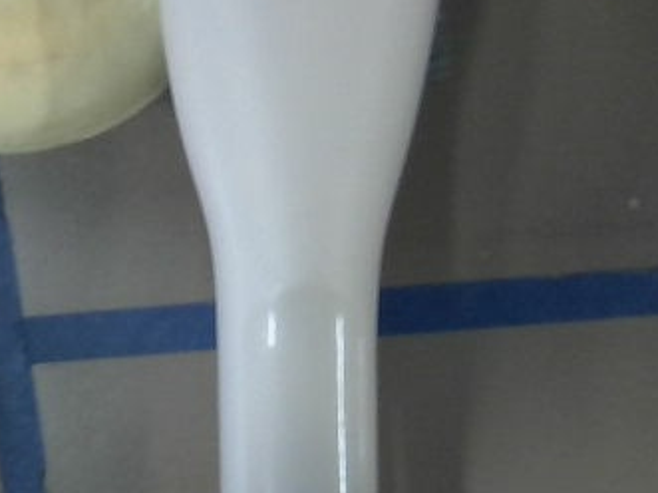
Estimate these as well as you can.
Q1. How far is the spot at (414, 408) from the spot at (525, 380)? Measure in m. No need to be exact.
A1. 0.02 m

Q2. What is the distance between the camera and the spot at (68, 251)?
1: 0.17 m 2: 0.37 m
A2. 1

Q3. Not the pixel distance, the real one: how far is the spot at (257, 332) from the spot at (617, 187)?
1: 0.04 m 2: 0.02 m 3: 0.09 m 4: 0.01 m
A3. 3

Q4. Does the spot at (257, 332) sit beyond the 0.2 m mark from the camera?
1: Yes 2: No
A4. 2

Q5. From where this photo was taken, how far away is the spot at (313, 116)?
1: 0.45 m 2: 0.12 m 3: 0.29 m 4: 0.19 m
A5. 2

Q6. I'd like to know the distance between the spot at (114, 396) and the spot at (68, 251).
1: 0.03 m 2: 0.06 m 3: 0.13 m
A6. 1

